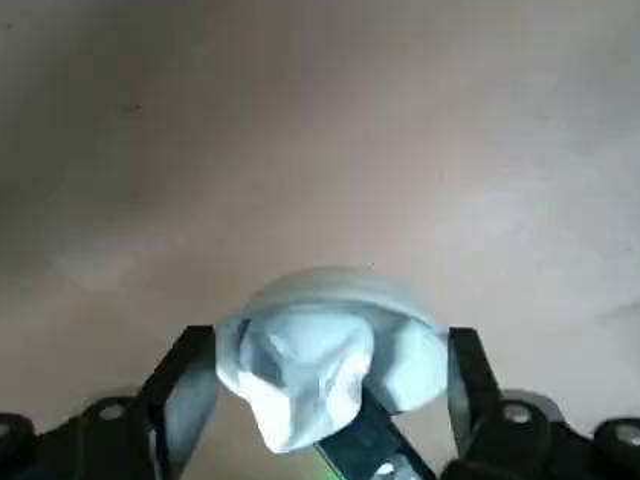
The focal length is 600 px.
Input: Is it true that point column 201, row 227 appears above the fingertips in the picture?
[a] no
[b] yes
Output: [b] yes
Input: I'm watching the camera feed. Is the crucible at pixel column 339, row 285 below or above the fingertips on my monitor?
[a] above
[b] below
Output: [a] above
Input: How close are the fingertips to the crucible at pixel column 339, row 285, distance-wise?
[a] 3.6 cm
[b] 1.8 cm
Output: [b] 1.8 cm
